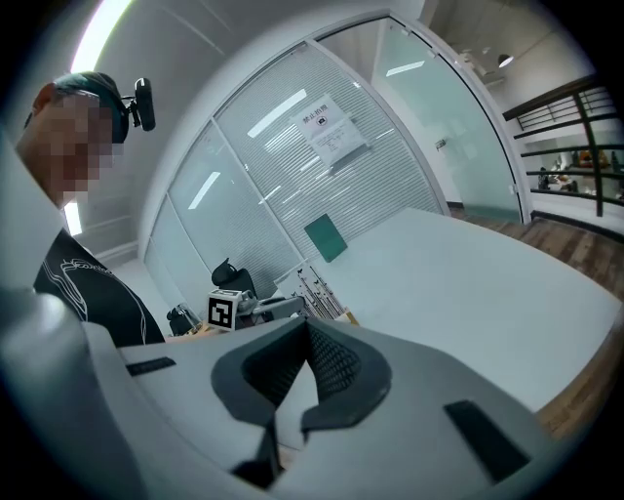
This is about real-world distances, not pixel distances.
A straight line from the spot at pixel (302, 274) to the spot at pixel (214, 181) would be one hundred forty-three centimetres long.
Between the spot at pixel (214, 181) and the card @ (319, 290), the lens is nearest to the card @ (319, 290).
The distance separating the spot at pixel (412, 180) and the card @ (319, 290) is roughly one hundred centimetres.
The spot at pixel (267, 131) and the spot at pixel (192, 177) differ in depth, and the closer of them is the spot at pixel (267, 131).
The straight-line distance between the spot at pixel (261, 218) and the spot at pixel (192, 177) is one hundred centimetres.
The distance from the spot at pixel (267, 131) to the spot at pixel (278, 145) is seventeen centimetres.
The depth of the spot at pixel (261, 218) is one hundred seventeen centimetres.
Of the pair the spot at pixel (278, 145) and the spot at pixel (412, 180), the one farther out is the spot at pixel (278, 145).
